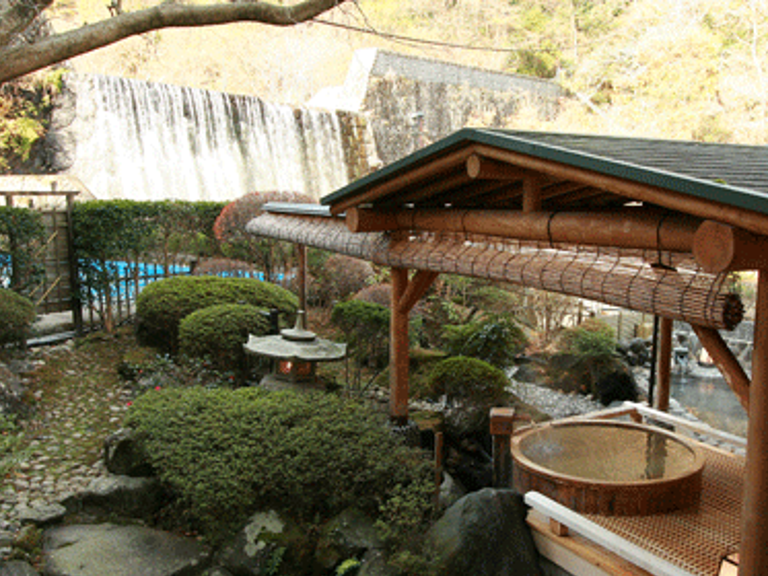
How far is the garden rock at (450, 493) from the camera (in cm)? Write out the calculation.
Opposite edges: (438, 509), (464, 487)
Physical span ≈ 27.1 cm
Span in pixels = √((464 − 438)² + (509 − 487)²) = 34 px
Focal length ≈ 710 px
Depth = focal length × physical span / span in pixels = 710 × 27.1 / 34 = 565.9 cm
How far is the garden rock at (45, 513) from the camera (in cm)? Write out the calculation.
Opposite edges: (17, 517), (66, 510)
Physical span ≈ 36.7 cm
Span in pixels = √((66 − 17)² + (517 − 510)²) = 49 px
Depth = focal length × physical span / span in pixels = 710 × 36.7 / 49 = 531.8 cm
